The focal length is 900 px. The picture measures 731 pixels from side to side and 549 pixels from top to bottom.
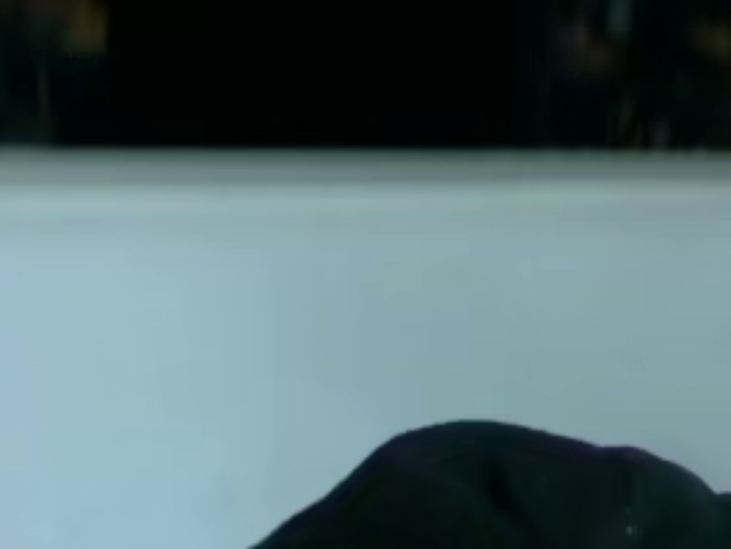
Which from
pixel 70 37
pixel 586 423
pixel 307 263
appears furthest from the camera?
pixel 586 423

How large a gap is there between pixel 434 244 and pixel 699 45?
24.8 cm

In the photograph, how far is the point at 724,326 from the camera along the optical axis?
713mm

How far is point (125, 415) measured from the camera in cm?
62.8

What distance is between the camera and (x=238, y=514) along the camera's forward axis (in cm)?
68.2

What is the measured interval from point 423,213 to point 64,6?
0.793ft

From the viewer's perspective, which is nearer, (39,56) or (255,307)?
(39,56)

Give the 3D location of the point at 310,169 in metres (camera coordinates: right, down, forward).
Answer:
(-0.032, -0.067, 0.595)

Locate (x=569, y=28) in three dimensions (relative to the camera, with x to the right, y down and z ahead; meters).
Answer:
(0.142, -0.171, 0.608)

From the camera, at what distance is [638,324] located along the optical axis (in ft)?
2.269

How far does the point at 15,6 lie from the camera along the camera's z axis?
0.551 m

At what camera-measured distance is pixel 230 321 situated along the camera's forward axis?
61.4cm

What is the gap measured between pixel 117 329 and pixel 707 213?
0.425 meters

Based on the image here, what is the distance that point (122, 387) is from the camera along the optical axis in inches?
24.34

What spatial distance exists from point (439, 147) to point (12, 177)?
10.19 inches

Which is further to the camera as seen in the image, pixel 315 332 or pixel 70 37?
pixel 315 332

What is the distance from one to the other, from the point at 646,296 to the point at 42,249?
41.8 centimetres

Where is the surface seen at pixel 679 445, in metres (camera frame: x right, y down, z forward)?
(0.278, 0.153, 0.761)

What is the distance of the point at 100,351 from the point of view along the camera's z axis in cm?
60.5

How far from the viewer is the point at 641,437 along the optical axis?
745 mm

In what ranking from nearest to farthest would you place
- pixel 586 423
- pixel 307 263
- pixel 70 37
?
pixel 70 37
pixel 307 263
pixel 586 423

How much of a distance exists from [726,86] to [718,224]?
0.353ft

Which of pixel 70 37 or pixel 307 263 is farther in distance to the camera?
pixel 307 263
